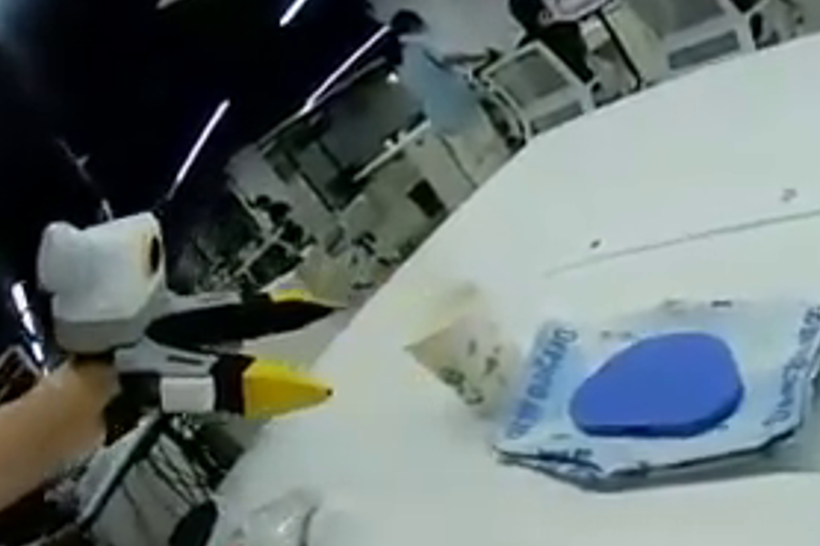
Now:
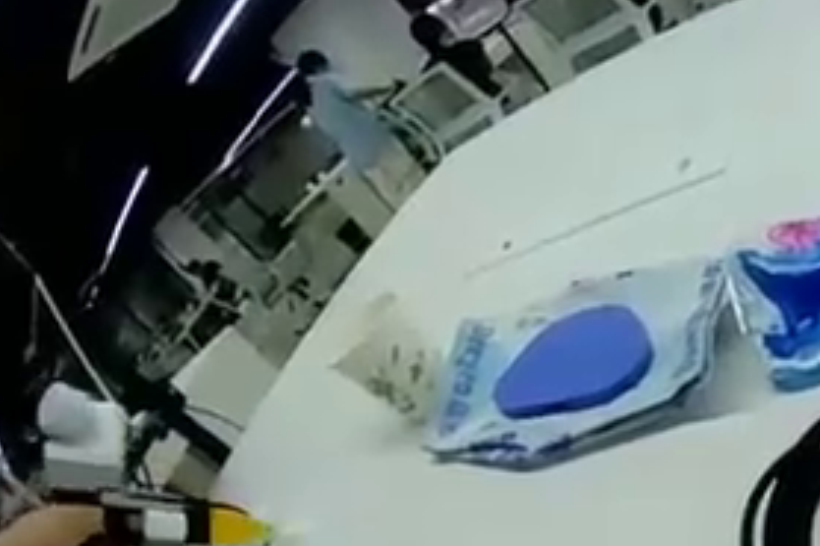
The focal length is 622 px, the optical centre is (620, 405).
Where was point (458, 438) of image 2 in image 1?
[527, 442]
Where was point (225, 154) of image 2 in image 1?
[307, 100]
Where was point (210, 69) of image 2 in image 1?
[303, 14]
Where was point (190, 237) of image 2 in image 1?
[261, 176]
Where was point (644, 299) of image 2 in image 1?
[740, 334]
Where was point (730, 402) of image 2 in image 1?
[818, 460]
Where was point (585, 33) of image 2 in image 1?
[685, 32]
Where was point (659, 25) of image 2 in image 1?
[759, 34]
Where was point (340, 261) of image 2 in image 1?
[411, 223]
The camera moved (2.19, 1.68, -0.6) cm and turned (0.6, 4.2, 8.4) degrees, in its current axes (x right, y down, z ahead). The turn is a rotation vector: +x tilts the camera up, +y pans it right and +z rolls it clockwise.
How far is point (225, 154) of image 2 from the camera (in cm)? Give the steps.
Same point in image 1: (307, 100)
Lens distortion: too large to triangulate
Estimated depth ≈ 434.0 cm
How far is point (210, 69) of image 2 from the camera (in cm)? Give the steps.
Same point in image 1: (303, 14)
Lens distortion: too large to triangulate
Estimated depth ≈ 402.9 cm
